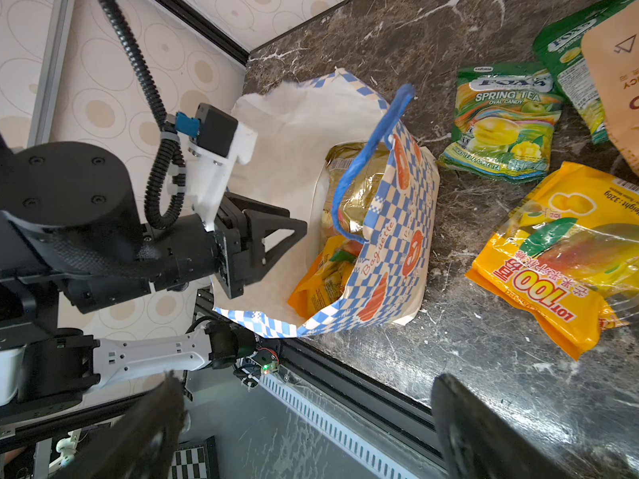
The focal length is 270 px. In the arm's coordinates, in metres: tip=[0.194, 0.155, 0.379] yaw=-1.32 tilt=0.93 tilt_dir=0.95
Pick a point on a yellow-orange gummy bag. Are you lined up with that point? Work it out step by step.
Yellow-orange gummy bag: at (587, 253)
Where the gripper would land if lowered vertically: (483, 316)
Gap right in the picture: about 0.105 m
Gap up in the picture: about 0.066 m
Picture right, in the arm's axes = (cos(yaw), sin(yaw)) = (cos(-1.32), sin(-1.32)) = (0.248, -0.969)
Picture up, in the arm's axes = (-sin(yaw), cos(yaw)) = (0.969, 0.248)
Move = gap right * picture right + gap up * picture up = 0.105 * (0.248, -0.969) + 0.066 * (0.969, 0.248) = (0.090, -0.085) m
New position = tip + move = (0.194, 0.155) + (0.090, -0.085) = (0.284, 0.070) m
Distance to move = sqrt(0.090^2 + (-0.085)^2) = 0.124 m
Lined up (within 0.02 m)? 0.124 >= 0.02, so no
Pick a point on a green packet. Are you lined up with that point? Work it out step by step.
Green packet: at (507, 98)
Where the gripper would land if lowered vertically: (483, 316)
Gap right in the picture: about 0.061 m
Gap up in the picture: about 0.260 m
Picture right, in the arm's axes = (cos(yaw), sin(yaw)) = (cos(-1.32), sin(-1.32)) = (0.248, -0.969)
Picture up, in the arm's axes = (-sin(yaw), cos(yaw)) = (0.969, 0.248)
Move = gap right * picture right + gap up * picture up = 0.061 * (0.248, -0.969) + 0.260 * (0.969, 0.248) = (0.267, 0.005) m
New position = tip + move = (0.194, 0.155) + (0.267, 0.005) = (0.461, 0.160) m
Distance to move = sqrt(0.267^2 + 0.005^2) = 0.267 m
Lined up (within 0.02 m)? 0.267 >= 0.02, so no
